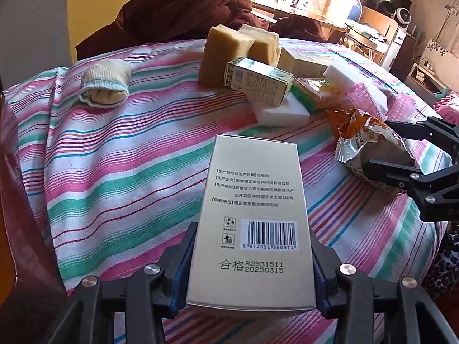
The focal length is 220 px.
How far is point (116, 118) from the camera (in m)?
0.20
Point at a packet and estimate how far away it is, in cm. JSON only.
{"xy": [365, 143], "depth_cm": 17.7}
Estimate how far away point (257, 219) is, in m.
0.09
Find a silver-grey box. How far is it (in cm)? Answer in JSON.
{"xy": [252, 222], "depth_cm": 9.2}
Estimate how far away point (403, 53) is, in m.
1.88
